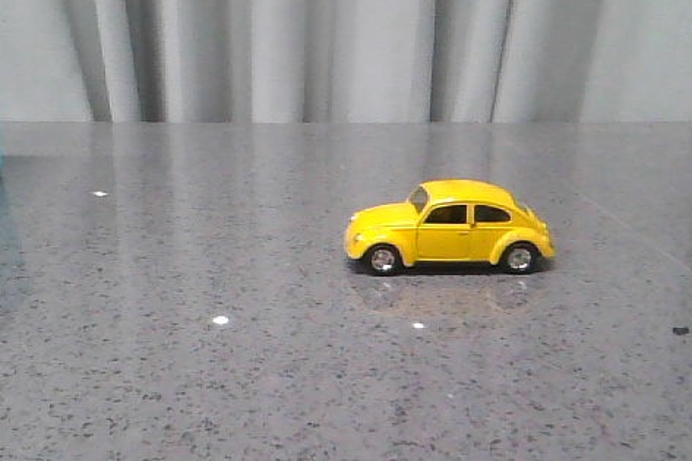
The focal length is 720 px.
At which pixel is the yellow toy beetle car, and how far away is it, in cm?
(457, 218), 35.4 cm
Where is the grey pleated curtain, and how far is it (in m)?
(81, 41), 0.789 m
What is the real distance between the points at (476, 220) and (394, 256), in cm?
4.4
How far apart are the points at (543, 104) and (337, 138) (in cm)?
22.2
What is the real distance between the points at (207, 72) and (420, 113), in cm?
23.1
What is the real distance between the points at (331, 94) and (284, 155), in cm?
9.8
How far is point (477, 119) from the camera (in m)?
0.750
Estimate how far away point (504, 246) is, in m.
0.356
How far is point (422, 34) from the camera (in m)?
0.716
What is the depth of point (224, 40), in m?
0.805
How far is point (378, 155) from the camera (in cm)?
76.7
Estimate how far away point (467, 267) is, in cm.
36.0
